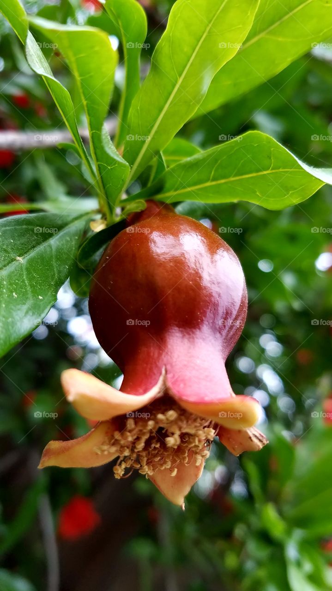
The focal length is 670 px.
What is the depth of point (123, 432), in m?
0.115
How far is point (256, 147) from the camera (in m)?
0.121
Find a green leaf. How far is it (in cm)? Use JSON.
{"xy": [93, 93], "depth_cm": 12.2}
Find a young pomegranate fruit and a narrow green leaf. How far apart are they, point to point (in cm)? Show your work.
Young pomegranate fruit: at (163, 356), depth: about 11.2 cm
Narrow green leaf: at (240, 175), depth: about 12.6 cm
Offset in the image plane: about 3.6 cm
Depth offset = 12.6 - 11.2 = 1.4 cm
Straight-line distance = sqrt(offset in the image plane^2 + depth offset^2) = sqrt(3.6^2 + 1.4^2) = 3.9 cm
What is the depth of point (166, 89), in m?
0.127
